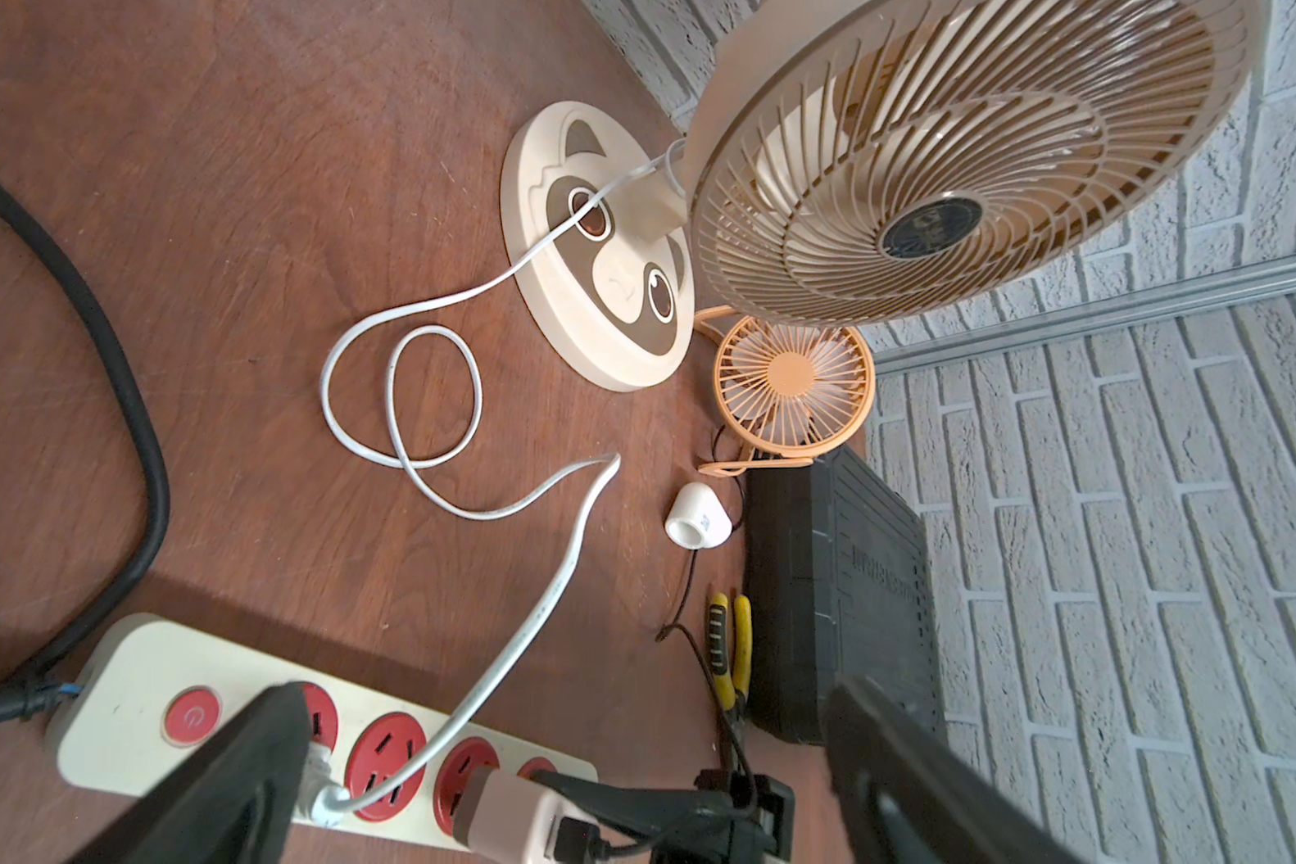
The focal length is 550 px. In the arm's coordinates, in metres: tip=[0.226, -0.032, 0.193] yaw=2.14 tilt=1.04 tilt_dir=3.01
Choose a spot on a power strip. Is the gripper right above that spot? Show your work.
Power strip: at (169, 681)
Spot straight below the gripper: (223, 612)
Error right in the picture ≈ -0.021 m
Error up in the picture ≈ -0.016 m
Picture right, in the arm's axes = (cos(yaw), sin(yaw)) = (cos(2.14), sin(2.14)) = (-0.539, 0.842)
Picture up, in the arm's axes = (-sin(yaw), cos(yaw)) = (-0.842, -0.539)
Move = error right * picture right + error up * picture up = -0.021 * (-0.539, 0.842) + (-0.016) * (-0.842, -0.539) = (0.025, -0.009) m
Goal = tip + move = (0.226, -0.032) + (0.025, -0.009) = (0.251, -0.041) m
Length of the move = sqrt(0.025^2 + (-0.009)^2) = 0.027 m
Lined up (within 0.02 m)? 0.027 >= 0.02, so no
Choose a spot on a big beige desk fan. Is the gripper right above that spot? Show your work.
Big beige desk fan: at (989, 56)
Spot straight below the gripper: (223, 612)
Error right in the picture ≈ 0.159 m
Error up in the picture ≈ 0.191 m
Picture right, in the arm's axes = (cos(yaw), sin(yaw)) = (cos(2.14), sin(2.14)) = (-0.539, 0.842)
Picture up, in the arm's axes = (-sin(yaw), cos(yaw)) = (-0.842, -0.539)
Move = error right * picture right + error up * picture up = 0.159 * (-0.539, 0.842) + 0.191 * (-0.842, -0.539) = (-0.247, 0.031) m
Goal = tip + move = (0.226, -0.032) + (-0.247, 0.031) = (-0.021, -0.001) m
Length of the move = sqrt((-0.247)^2 + 0.031^2) = 0.249 m
Lined up (within 0.02 m)? 0.249 >= 0.02, so no
